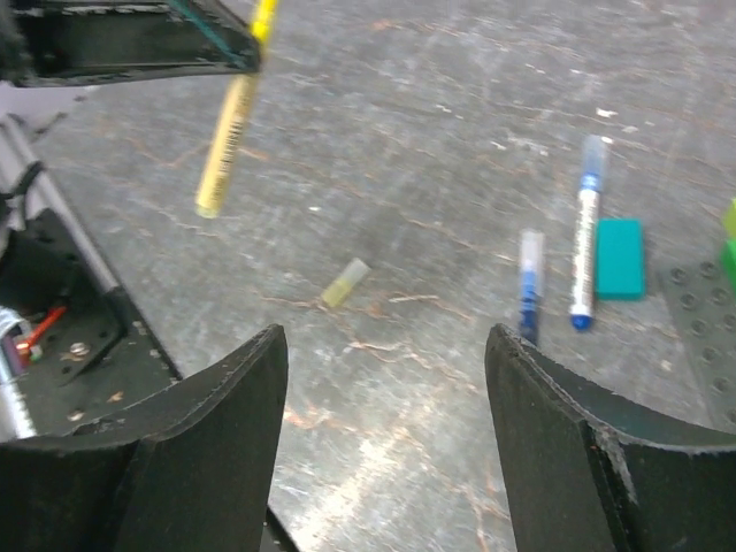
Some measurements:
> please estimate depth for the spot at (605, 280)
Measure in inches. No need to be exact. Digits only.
11
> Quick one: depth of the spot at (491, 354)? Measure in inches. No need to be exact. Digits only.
5
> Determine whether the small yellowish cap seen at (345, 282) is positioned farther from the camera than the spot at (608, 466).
yep
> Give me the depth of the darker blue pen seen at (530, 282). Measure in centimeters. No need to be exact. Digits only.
31
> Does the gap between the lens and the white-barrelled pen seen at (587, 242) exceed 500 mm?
nope
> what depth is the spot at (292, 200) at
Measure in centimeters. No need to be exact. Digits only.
41
